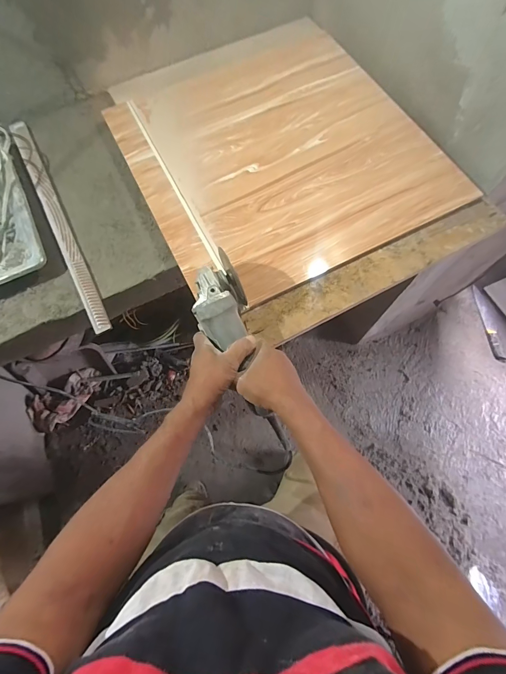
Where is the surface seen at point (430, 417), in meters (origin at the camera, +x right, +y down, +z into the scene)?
(0.790, 0.358, 1.405)

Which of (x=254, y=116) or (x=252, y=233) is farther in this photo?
(x=254, y=116)

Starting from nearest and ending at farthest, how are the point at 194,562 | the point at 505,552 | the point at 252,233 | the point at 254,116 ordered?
the point at 194,562 → the point at 252,233 → the point at 254,116 → the point at 505,552

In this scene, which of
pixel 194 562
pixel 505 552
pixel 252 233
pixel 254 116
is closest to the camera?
pixel 194 562

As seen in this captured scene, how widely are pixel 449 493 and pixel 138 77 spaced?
175.3 centimetres

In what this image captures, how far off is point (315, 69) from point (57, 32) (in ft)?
1.887

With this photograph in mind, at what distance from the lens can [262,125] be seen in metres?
0.717

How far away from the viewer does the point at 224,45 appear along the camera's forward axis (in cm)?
80.9

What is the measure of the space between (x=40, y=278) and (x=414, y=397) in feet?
4.787

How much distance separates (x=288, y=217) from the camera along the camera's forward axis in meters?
0.620

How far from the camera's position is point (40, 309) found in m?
0.599

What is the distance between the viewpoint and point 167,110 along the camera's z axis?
73.3 centimetres

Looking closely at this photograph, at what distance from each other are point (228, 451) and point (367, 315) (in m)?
0.811

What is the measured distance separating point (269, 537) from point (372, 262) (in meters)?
0.484

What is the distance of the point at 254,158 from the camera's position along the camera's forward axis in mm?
679

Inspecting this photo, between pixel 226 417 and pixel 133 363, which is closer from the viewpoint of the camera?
pixel 226 417

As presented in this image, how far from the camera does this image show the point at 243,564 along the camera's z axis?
0.996ft

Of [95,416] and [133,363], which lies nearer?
[95,416]

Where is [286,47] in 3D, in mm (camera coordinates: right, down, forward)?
(85, -737, 805)

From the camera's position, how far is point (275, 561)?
308 millimetres

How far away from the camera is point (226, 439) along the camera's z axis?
1.375 metres

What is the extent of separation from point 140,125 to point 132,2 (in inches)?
9.64

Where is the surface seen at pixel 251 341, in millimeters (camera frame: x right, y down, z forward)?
(-3, 7, 464)
